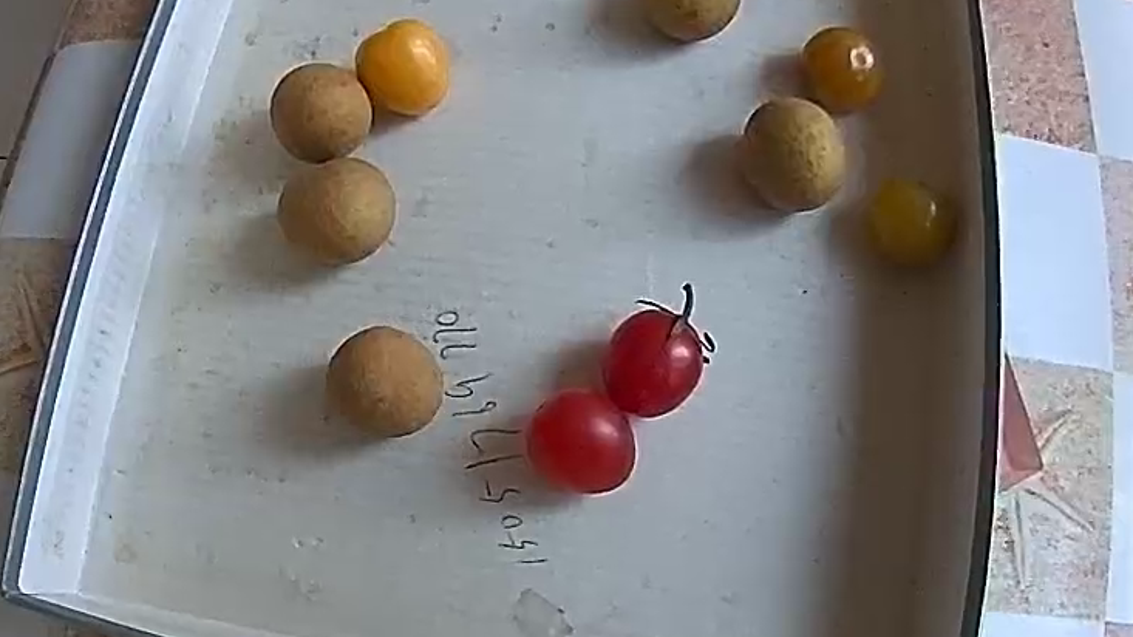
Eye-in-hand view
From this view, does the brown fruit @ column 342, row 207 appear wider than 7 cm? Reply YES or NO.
NO.

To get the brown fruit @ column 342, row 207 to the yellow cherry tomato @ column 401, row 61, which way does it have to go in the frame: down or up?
Up.

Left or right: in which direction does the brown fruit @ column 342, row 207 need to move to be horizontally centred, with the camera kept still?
Right.

